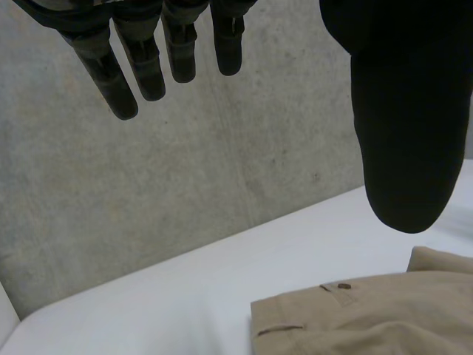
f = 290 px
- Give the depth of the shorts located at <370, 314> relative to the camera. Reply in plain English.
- Relative to the camera, the shorts located at <370, 314> sits at a depth of 0.297m.
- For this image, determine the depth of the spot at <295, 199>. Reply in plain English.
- Measured from the camera, the spot at <295, 199> is 0.803m away.
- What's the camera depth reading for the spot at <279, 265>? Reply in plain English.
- The spot at <279, 265> appears at a camera distance of 0.565m.
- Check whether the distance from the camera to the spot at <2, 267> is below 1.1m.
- Yes
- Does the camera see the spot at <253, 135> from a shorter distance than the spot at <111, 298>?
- No
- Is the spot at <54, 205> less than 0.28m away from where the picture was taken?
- No
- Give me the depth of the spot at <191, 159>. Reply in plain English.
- Relative to the camera, the spot at <191, 159> sits at a depth of 0.702m.
